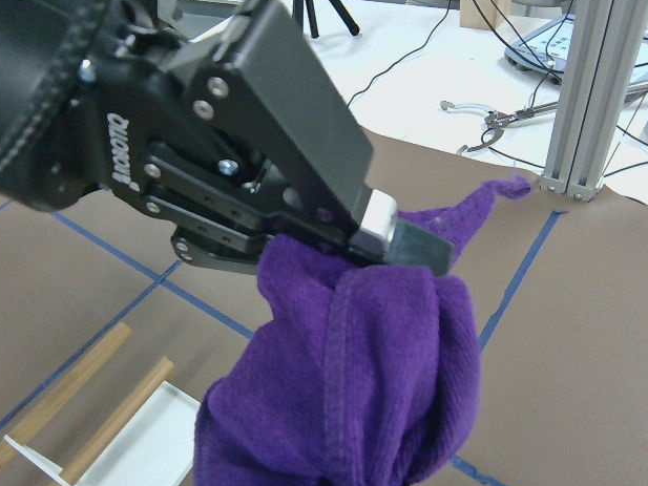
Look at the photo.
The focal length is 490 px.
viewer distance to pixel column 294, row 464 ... 157mm
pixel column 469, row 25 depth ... 1213mm
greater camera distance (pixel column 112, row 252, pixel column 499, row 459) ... pixel column 112, row 252
